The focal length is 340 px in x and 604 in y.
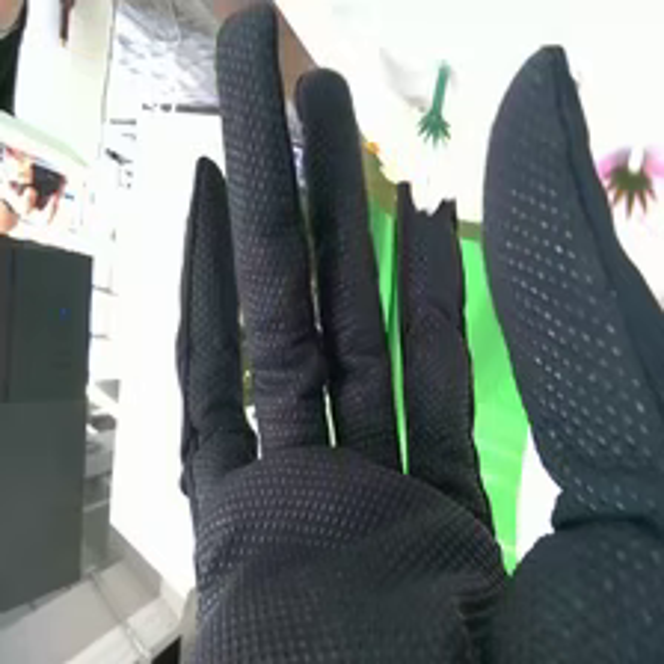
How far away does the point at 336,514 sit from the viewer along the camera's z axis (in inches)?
2.98

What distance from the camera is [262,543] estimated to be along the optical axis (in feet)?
0.256

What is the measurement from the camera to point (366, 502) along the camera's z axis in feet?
0.251

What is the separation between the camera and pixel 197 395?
102mm

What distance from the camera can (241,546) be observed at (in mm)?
78

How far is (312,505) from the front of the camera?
7.7cm
